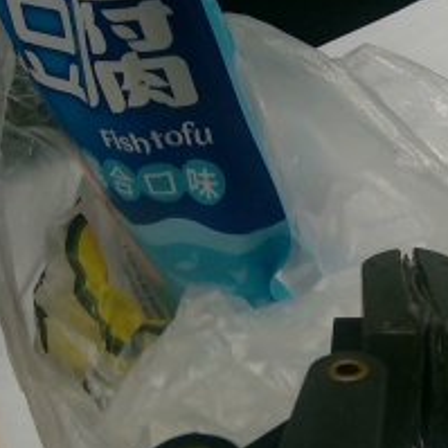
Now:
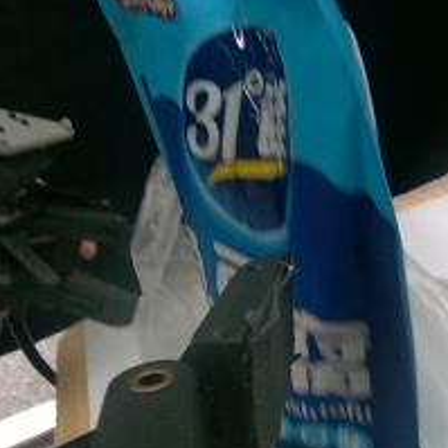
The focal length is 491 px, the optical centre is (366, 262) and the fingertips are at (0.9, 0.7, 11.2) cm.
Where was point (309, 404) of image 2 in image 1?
[139, 135]
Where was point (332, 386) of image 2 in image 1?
[151, 97]
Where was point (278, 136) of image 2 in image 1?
out of view
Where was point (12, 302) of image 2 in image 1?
out of view
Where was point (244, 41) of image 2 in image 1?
out of view
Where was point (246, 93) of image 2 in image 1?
out of view
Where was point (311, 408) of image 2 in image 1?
[143, 140]
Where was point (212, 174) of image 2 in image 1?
out of view
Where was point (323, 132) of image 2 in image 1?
out of view
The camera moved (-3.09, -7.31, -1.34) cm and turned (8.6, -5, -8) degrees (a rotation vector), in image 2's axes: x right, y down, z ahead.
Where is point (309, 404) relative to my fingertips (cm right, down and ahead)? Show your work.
Same point in image 1: (139, 135)
Lens distortion: small
With the camera's turn undone = (139, 135) rotated by (-8.6, 5, 8) degrees = (208, 189)
Parallax in y = 189 - 404 = -215 px
Pixels from centre = 189 - 262 = -73 px
Depth = (focal length * move down - pixels from centre * move ahead) / parallax = (491 * (-7.31) - (-73) * (-1.34)) / (-215) = (-3589.21 - 97.82) / (-215) = -3687.03 / (-215) = 17.1 cm
Right of the camera = (x - centre x) * depth / focal length = (309 - 366) * 17.1 / 491 = -2.0 cm
Down from the camera = (y - centre y) * depth / focal length = (404 - 262) * 17.1 / 491 = 4.9 cm
From the fingertips = (right, down, depth) - fingertips = (-2.0, 4.9, 17.1) - (0.9, 0.7, 11.2) = (-2.9, 4.2, 5.9) cm
Would the fingertips close on that exact spot? no
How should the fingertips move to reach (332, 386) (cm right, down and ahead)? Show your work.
Same point in image 1: (151, 97)
Lens distortion: small
With the camera's turn undone = (151, 97) rotated by (-8.6, 5, 8) degrees = (226, 156)
Parallax in y = 156 - 386 = -230 px
Pixels from centre = 156 - 262 = -106 px
Depth = (focal length * move down - pixels from centre * move ahead) / parallax = (491 * (-7.31) - (-106) * (-1.34)) / (-230) = (-3589.21 - 142.04) / (-230) = -3731.25 / (-230) = 16.2 cm
Right of the camera = (x - centre x) * depth / focal length = (332 - 366) * 16.2 / 491 = -1.1 cm
Down from the camera = (y - centre y) * depth / focal length = (386 - 262) * 16.2 / 491 = 4.1 cm
From the fingertips = (right, down, depth) - fingertips = (-1.1, 4.1, 16.2) - (0.9, 0.7, 11.2) = (-2.0, 3.4, 5.0) cm
Would the fingertips close on that exact spot? no
